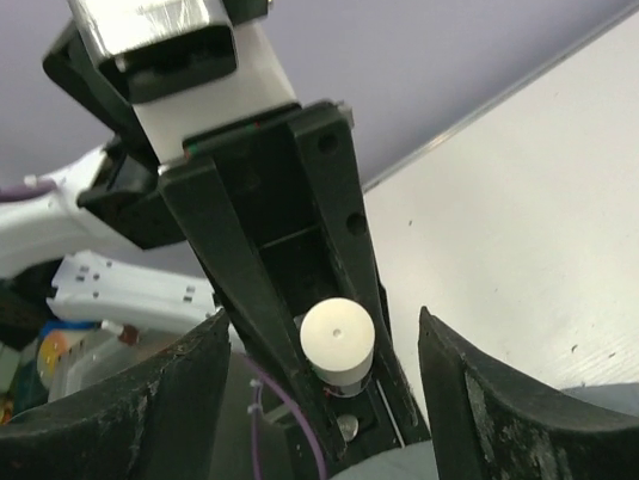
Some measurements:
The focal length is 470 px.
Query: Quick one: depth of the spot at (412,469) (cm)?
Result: About 40.1 cm.
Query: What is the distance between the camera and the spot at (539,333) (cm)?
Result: Around 45.2 cm.
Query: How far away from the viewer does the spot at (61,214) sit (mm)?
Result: Somewhere near 327 mm.
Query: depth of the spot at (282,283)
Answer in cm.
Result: Roughly 21.9 cm from the viewpoint.
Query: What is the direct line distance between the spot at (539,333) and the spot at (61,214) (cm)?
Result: approx 42.9 cm
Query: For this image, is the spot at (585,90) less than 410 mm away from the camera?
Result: No
